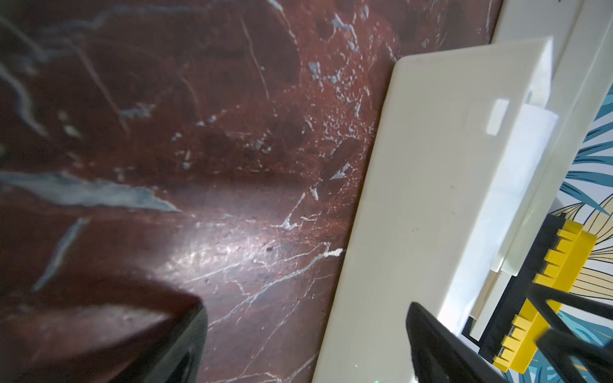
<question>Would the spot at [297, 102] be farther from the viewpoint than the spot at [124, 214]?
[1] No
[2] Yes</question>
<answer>2</answer>
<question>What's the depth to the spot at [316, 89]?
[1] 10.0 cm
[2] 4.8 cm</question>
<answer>1</answer>
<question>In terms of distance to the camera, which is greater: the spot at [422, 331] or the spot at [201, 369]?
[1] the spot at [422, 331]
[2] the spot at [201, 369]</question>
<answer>2</answer>
